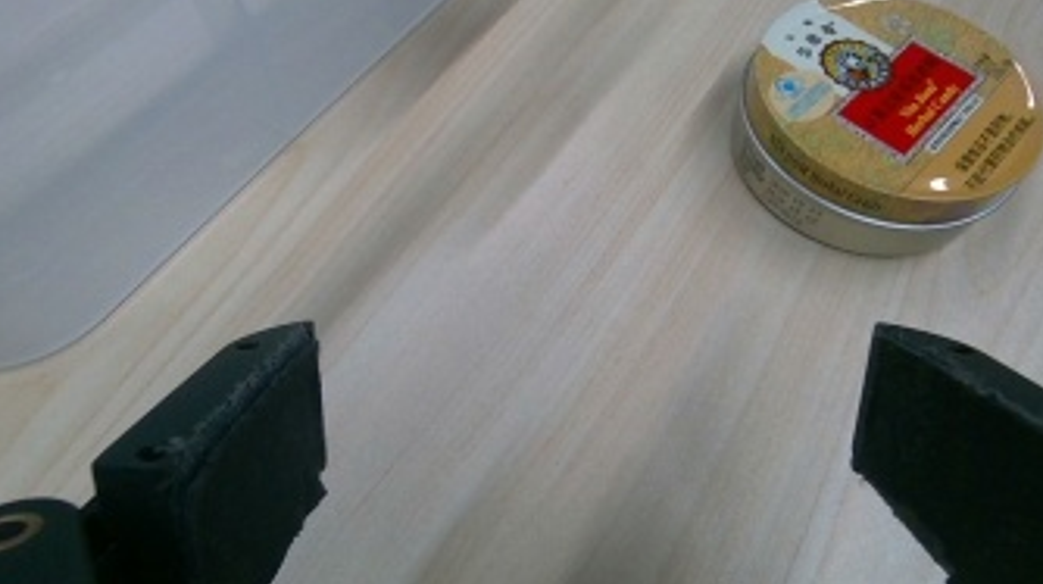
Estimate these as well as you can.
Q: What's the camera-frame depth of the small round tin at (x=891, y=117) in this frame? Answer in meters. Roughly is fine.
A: 0.16 meters
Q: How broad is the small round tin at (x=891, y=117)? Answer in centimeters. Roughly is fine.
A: 7 centimeters
